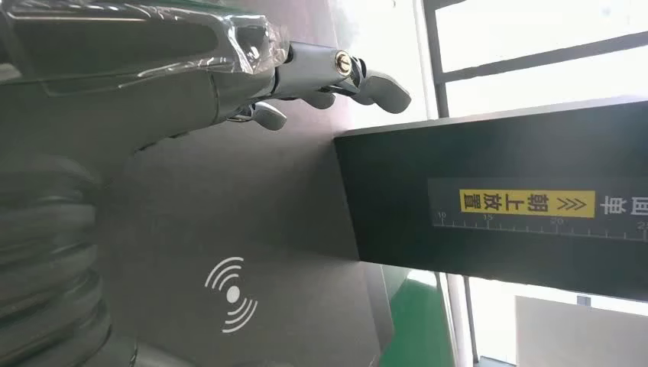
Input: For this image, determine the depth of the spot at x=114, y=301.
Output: 17.0 centimeters
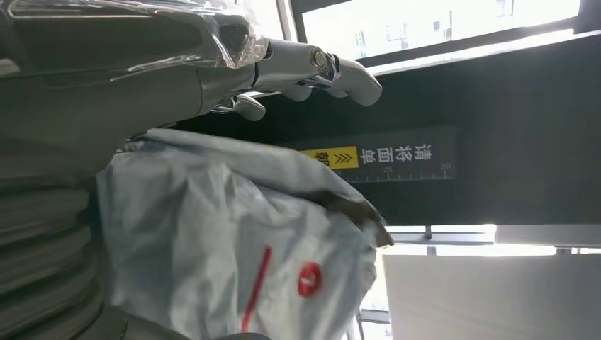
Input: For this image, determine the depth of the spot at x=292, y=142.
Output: 30.1 centimeters
